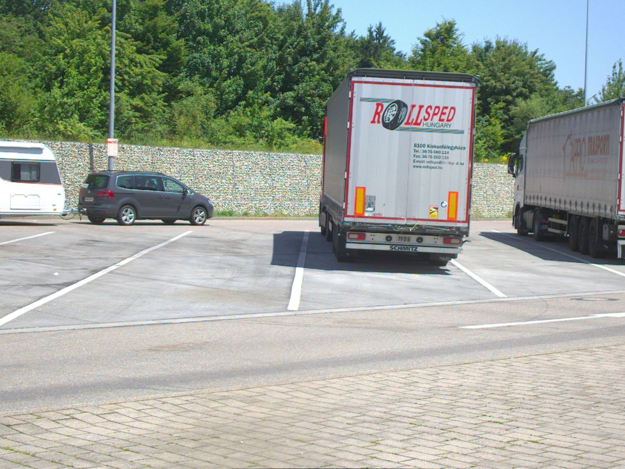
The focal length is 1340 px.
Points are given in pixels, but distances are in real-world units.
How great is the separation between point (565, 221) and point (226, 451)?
34480 millimetres

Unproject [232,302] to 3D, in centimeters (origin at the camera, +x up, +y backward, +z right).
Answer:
(-99, -1970, -118)

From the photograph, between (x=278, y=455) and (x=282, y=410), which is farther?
(x=282, y=410)

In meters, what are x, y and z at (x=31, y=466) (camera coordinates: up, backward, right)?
(-1.20, -6.98, -1.46)

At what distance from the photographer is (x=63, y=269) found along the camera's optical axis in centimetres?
2392

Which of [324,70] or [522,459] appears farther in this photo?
[324,70]

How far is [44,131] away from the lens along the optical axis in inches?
1910

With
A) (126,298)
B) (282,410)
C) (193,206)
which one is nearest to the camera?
(282,410)

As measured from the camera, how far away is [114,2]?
5597 cm

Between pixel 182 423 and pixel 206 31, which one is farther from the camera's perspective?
pixel 206 31

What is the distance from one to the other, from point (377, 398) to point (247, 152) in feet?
145

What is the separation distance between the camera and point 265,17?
59.9 m

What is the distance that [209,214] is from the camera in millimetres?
44726

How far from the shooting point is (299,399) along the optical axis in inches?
366

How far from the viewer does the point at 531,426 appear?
28.6ft

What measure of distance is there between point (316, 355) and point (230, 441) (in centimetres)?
528

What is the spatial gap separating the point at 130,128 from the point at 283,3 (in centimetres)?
1306

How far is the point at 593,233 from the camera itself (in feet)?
119

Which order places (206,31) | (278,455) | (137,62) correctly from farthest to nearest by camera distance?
(206,31)
(137,62)
(278,455)

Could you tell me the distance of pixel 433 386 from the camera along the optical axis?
10163mm

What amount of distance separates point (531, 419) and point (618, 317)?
10.0 meters

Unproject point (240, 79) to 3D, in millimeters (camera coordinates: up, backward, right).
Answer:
(6481, -56461, -3028)

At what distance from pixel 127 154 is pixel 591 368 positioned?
124 ft
